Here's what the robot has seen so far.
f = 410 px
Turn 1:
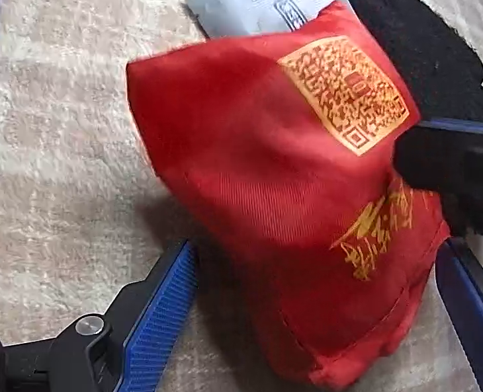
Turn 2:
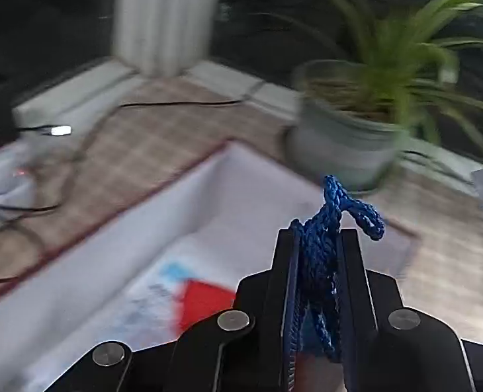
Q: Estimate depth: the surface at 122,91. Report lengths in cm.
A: 58.0
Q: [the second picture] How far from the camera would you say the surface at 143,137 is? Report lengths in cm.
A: 50.9
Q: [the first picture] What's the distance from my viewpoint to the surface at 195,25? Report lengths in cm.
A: 16.3
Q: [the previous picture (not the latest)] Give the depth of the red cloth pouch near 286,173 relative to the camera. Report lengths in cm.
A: 10.0
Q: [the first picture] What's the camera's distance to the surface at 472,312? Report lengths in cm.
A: 8.1
